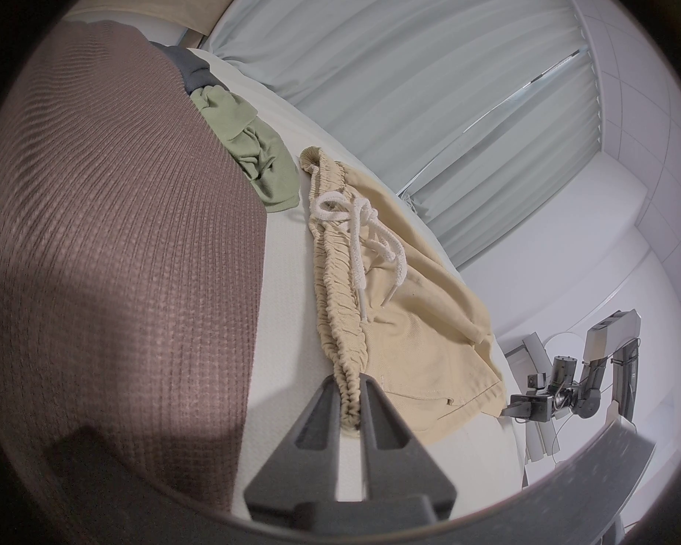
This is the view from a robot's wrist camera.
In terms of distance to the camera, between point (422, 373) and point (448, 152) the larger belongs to point (448, 152).
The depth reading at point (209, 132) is 8 centimeters.
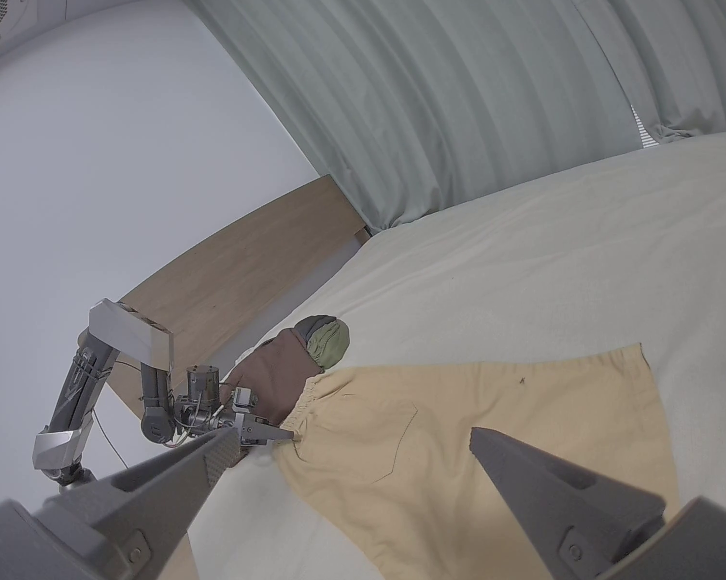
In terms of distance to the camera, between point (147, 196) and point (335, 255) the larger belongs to point (335, 255).
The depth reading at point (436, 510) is 18 centimeters.
